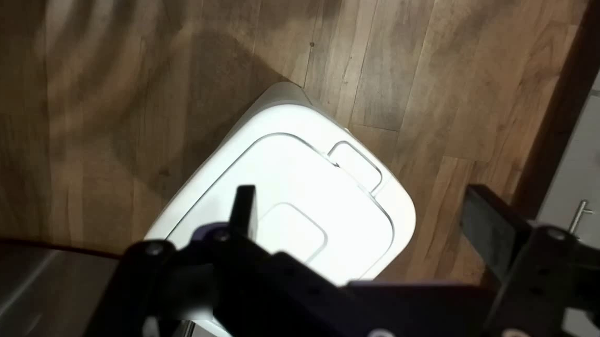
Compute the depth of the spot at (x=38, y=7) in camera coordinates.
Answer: About 38.0 inches
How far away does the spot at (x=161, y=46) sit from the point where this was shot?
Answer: About 40.0 inches
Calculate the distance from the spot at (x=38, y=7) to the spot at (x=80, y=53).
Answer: About 5.7 inches
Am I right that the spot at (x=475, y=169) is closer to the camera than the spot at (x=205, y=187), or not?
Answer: No
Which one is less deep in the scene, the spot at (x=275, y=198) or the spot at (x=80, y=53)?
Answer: The spot at (x=275, y=198)
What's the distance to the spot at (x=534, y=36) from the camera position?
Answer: About 41.4 inches
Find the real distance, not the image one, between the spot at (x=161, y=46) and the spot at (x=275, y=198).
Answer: About 27.2 inches
